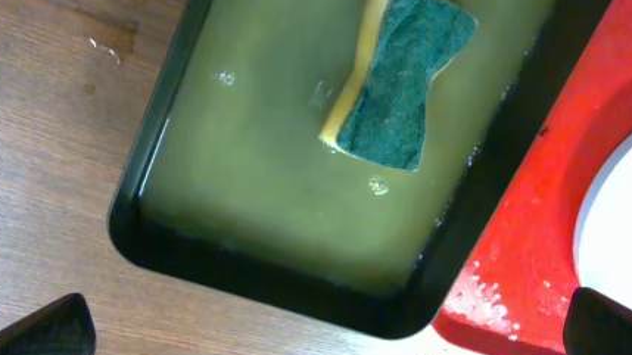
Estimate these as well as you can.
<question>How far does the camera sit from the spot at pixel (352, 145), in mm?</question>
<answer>It's 253 millimeters away.</answer>
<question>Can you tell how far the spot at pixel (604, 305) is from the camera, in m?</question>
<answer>The spot at pixel (604, 305) sits about 0.083 meters away.</answer>
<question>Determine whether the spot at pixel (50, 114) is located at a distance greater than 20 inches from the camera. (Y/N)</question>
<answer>N</answer>
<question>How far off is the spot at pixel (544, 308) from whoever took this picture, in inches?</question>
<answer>Roughly 13.3 inches from the viewpoint.</answer>
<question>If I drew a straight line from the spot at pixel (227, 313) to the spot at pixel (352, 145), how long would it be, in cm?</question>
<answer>About 13.9 centimeters.</answer>
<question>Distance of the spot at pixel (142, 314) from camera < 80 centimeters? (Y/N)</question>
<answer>Y</answer>
